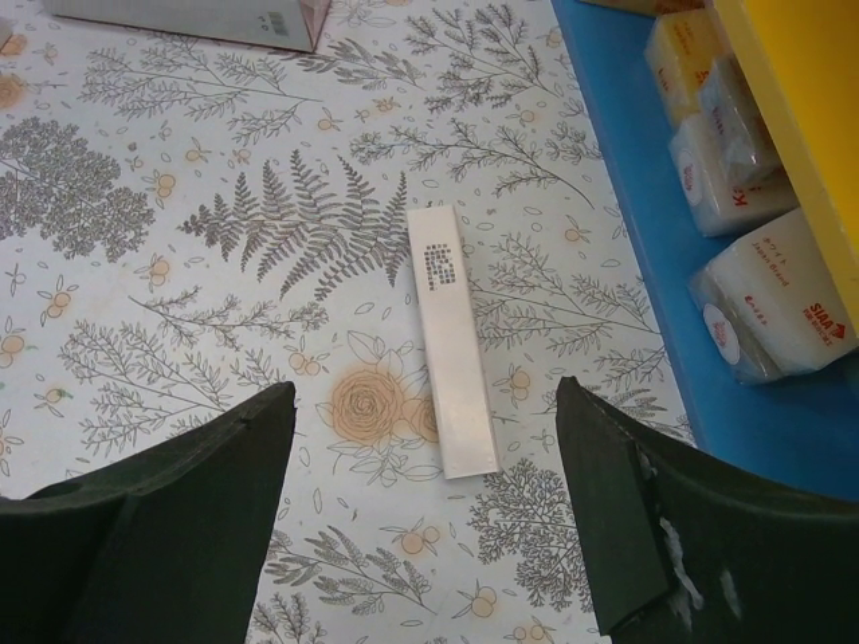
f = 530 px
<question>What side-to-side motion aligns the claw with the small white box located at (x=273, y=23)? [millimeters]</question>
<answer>Left by 102 millimeters.</answer>
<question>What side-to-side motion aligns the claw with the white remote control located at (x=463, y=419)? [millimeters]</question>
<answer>Right by 18 millimeters.</answer>
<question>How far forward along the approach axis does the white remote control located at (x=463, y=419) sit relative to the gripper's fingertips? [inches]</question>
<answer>2.3 inches.</answer>
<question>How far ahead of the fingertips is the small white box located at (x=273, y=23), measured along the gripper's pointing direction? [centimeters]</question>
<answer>29.0 centimeters.</answer>
